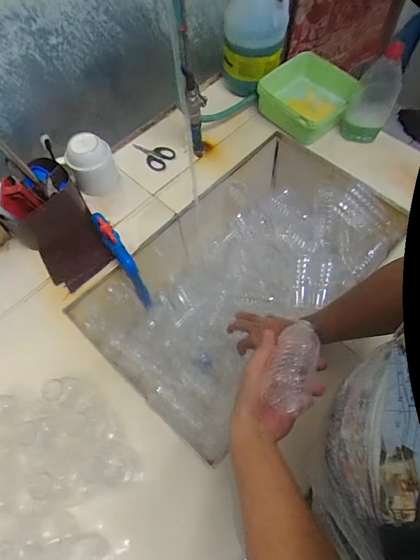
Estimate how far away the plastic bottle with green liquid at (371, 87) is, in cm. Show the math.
Edges: (401, 41), (352, 141)
Actual size ≈ 25.6 cm
Apparent size = sqrt((401 - 352)^2 + (141 - 41)^2) = 111 px
Focal length ≈ 370 px
Depth = focal length * actual size / apparent size = 370 * 25.6 / 111 = 85.3 cm
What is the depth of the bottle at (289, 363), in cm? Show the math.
Edges: (303, 320), (287, 415)
Actual size ≈ 12.4 cm
Apparent size = sqrt((303 - 287)^2 + (415 - 320)^2) = 96 px
Depth = focal length * actual size / apparent size = 370 * 12.4 / 96 = 47.8 cm
